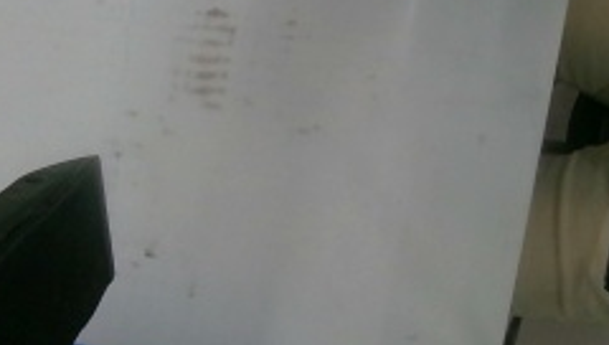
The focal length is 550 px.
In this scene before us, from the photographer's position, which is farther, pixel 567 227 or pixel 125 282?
pixel 567 227

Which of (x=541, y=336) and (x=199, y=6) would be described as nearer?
(x=199, y=6)

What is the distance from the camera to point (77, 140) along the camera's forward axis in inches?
15.79

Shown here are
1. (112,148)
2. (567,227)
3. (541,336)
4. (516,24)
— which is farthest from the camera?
(541,336)

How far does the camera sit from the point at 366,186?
0.388m

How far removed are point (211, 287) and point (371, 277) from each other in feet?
0.377

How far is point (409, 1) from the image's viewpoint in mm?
376

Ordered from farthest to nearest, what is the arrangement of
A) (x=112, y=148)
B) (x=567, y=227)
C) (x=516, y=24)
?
(x=567, y=227) > (x=112, y=148) > (x=516, y=24)

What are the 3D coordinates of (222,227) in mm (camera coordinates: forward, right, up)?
(397, -59, -39)

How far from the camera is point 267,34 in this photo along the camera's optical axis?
1.258 ft

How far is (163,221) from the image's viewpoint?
0.400 metres

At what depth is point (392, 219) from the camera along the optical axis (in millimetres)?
389

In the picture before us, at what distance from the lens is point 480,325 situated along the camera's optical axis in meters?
0.391

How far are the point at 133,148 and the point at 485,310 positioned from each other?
27.6 cm

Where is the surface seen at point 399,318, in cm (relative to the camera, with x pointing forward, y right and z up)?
(39.4, 6.7, -10.2)

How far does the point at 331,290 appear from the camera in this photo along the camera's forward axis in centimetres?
39.6

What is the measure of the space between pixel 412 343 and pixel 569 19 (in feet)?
1.075

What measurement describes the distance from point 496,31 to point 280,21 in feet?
0.490

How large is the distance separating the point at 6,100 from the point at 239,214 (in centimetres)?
19.5

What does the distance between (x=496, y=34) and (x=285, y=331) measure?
0.255 m

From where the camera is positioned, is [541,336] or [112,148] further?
[541,336]

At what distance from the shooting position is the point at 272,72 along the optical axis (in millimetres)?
385

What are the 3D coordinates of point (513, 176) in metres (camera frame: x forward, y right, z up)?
(0.381, 0.144, -0.002)
